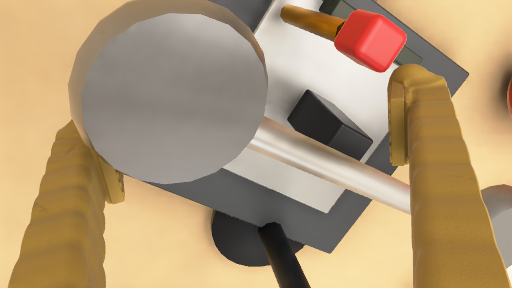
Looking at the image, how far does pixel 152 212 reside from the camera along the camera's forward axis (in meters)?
0.373

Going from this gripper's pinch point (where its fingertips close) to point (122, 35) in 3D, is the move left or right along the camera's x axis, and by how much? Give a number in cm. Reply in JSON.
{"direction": "left", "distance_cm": 4.0}

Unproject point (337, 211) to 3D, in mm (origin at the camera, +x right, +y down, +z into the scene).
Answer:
(72, 60, 389)

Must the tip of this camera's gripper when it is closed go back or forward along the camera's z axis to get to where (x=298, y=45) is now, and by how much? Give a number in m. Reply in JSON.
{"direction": "forward", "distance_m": 0.067}

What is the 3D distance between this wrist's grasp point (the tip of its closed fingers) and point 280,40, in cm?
8.8

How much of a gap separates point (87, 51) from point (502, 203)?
0.261 m

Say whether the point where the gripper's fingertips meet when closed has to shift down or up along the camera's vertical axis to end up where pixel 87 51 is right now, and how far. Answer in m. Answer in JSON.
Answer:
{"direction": "up", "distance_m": 0.019}

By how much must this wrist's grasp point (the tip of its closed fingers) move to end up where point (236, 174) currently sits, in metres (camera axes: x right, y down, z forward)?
(-0.013, 0.035, 0.113)

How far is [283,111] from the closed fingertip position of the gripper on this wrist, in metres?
0.090

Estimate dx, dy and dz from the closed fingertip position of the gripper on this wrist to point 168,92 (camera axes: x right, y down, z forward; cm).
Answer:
(-2.8, -0.7, -7.8)

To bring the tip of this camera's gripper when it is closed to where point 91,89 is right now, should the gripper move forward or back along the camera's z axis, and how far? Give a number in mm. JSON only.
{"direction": "back", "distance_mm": 88}

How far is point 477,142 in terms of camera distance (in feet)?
1.396

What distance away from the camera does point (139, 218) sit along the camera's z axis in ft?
1.221

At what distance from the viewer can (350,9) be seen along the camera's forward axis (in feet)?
0.908

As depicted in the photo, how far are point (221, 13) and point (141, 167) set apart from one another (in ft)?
0.211

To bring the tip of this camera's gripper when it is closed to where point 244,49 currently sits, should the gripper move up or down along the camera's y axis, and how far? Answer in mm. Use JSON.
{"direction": "up", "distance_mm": 23}

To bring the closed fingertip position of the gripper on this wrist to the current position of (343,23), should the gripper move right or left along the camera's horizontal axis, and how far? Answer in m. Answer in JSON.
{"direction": "right", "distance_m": 0.044}

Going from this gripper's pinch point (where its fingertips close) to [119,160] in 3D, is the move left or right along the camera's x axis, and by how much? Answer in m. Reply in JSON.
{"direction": "left", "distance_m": 0.048}

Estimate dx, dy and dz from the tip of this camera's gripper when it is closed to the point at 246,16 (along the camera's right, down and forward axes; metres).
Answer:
(-0.004, -0.074, 0.060)

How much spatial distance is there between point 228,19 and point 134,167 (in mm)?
65
